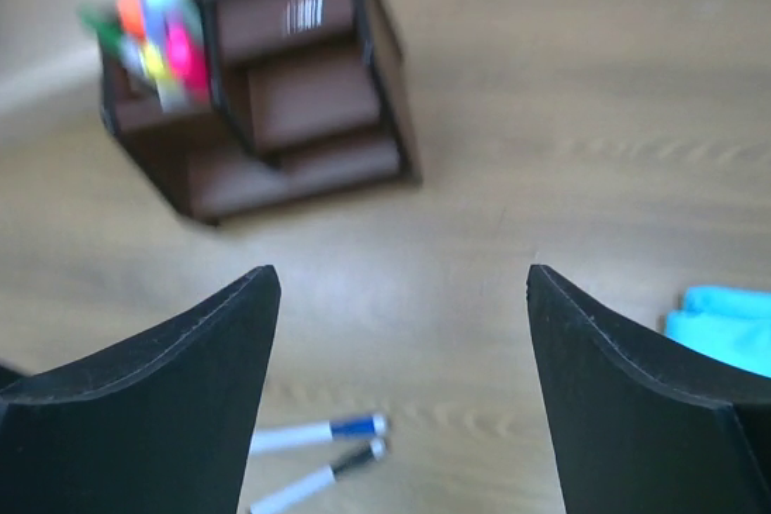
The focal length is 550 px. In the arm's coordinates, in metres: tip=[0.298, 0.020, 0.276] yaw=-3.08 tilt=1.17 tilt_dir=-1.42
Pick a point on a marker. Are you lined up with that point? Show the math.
Marker: pixel (270, 506)
Where the gripper would land, going straight down: (485, 337)
Gap right in the picture ≈ -0.157 m
Gap up in the picture ≈ -0.117 m
Picture right, in the arm's axes = (cos(yaw), sin(yaw)) = (cos(-3.08), sin(-3.08)) = (-0.998, -0.062)
Picture up, in the arm's axes = (-sin(yaw), cos(yaw)) = (0.062, -0.998)
Move = gap right × picture right + gap up × picture up = -0.157 × (-0.998, -0.062) + (-0.117) × (0.062, -0.998) = (0.149, 0.127) m
New position = tip + move = (0.298, 0.020) + (0.149, 0.127) = (0.447, 0.147) m
Distance to move = √(0.149² + 0.127²) = 0.196 m
Lined up (within 0.02 m)? 0.196 ≥ 0.02, so no
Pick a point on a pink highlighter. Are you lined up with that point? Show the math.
Pink highlighter: pixel (186, 61)
Where the gripper would land, going straight down: (485, 337)
Gap right in the picture ≈ -0.163 m
Gap up in the picture ≈ 0.157 m
Picture right, in the arm's axes = (cos(yaw), sin(yaw)) = (cos(-3.08), sin(-3.08)) = (-0.998, -0.062)
Picture up, in the arm's axes = (-sin(yaw), cos(yaw)) = (0.062, -0.998)
Move = gap right × picture right + gap up × picture up = -0.163 × (-0.998, -0.062) + 0.157 × (0.062, -0.998) = (0.172, -0.147) m
New position = tip + move = (0.298, 0.020) + (0.172, -0.147) = (0.470, -0.127) m
Distance to move = √(0.172² + (-0.147)²) = 0.226 m
Lined up (within 0.02 m)? 0.226 ≥ 0.02, so no
